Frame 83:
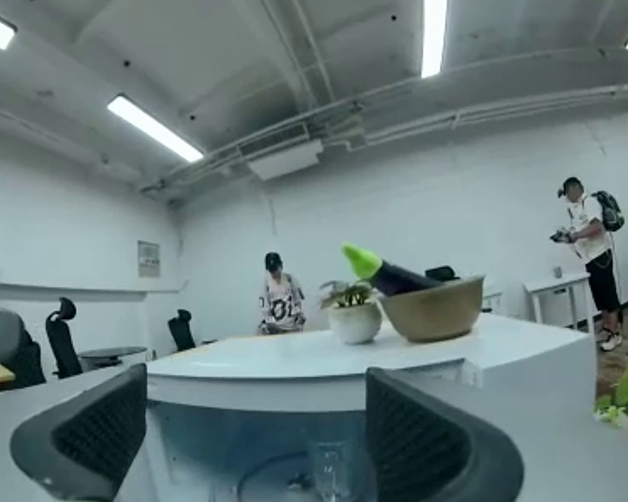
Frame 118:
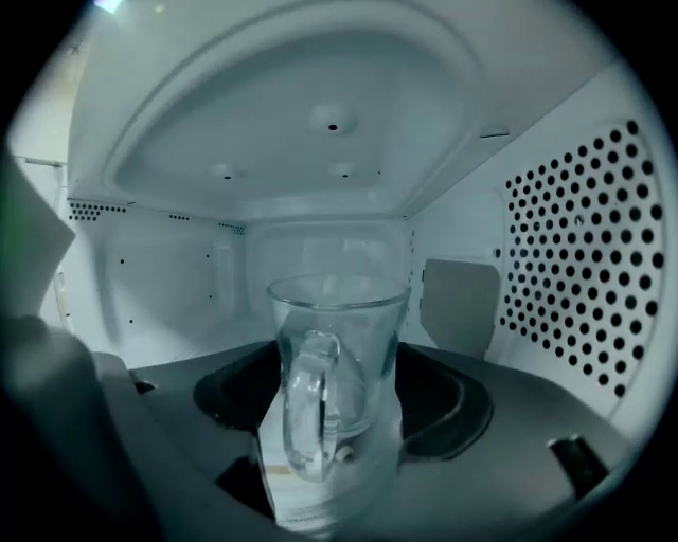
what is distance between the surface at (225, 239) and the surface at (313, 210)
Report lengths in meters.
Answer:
roughly 2.13 metres
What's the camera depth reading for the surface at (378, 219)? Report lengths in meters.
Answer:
roughly 3.07 metres
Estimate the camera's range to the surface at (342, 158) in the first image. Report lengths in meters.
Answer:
roughly 3.68 metres
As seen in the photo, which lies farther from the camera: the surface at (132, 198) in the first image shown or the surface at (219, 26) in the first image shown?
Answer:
the surface at (132, 198) in the first image shown
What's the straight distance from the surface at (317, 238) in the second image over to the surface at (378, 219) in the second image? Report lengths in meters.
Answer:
roughly 1.34 metres
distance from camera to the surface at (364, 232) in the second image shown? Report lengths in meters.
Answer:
roughly 3.17 metres
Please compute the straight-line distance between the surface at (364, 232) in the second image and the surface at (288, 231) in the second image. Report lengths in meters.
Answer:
roughly 1.70 metres
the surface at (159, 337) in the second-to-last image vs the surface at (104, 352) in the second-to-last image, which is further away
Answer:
the surface at (159, 337) in the second-to-last image
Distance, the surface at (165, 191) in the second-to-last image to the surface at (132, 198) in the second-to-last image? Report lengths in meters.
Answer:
roughly 0.64 metres
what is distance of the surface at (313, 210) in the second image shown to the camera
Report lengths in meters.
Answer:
roughly 3.15 metres
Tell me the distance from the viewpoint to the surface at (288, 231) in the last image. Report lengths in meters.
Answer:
roughly 3.48 metres
